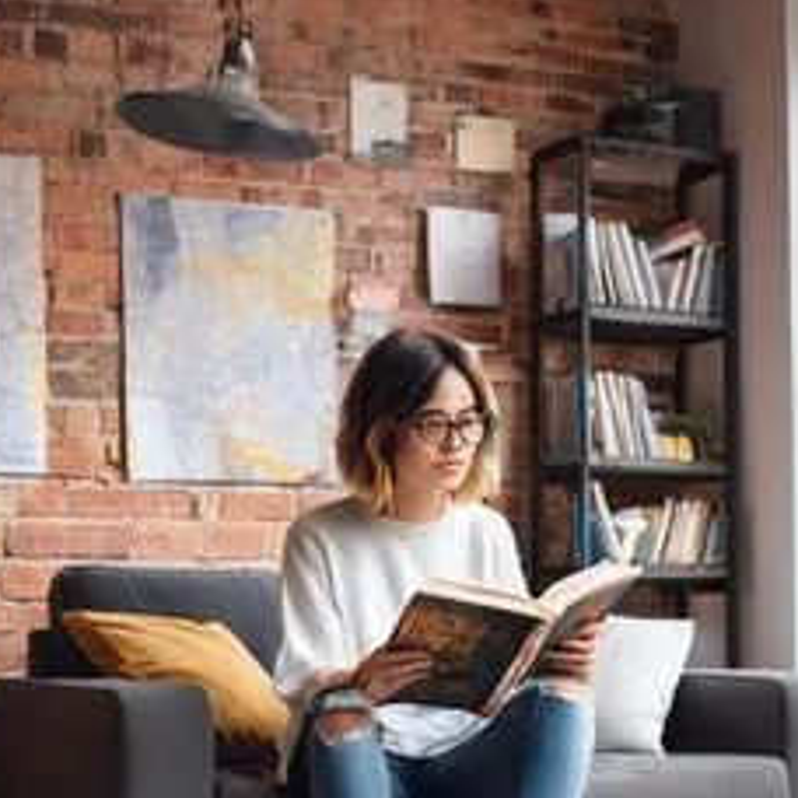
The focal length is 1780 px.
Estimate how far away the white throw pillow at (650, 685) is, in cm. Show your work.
Edge pixels: (649, 618), (629, 753)
Physical span ≈ 29.3 cm
Apparent span = √((649 - 629)² + (753 - 618)²) = 136 px
Depth = focal length × physical span / apparent span = 1780 × 29.3 / 136 = 383.5 cm
